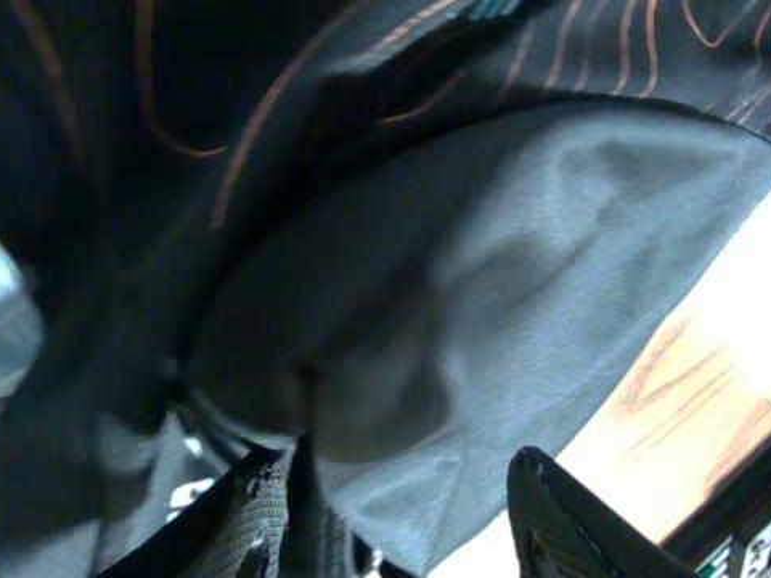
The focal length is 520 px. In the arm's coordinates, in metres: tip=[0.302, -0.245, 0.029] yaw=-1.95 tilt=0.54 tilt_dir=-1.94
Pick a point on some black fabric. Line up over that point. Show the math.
Black fabric: at (140, 214)
Where the gripper would land: (354, 423)
Gap right in the picture ≈ -0.030 m
Gap up in the picture ≈ 0.045 m
Picture right, in the arm's axes = (cos(yaw), sin(yaw)) = (cos(-1.95), sin(-1.95)) = (-0.370, -0.929)
Picture up, in the arm's axes = (-sin(yaw), cos(yaw)) = (0.929, -0.370)
Move = gap right × picture right + gap up × picture up = -0.030 × (-0.370, -0.929) + 0.045 × (0.929, -0.370) = (0.053, 0.011) m
New position = tip + move = (0.302, -0.245) + (0.053, 0.011) = (0.355, -0.234) m
Length of the move = √(0.053² + 0.011²) = 0.054 m
Already lined up (within 0.02 m)? 0.054 ≥ 0.02, so no
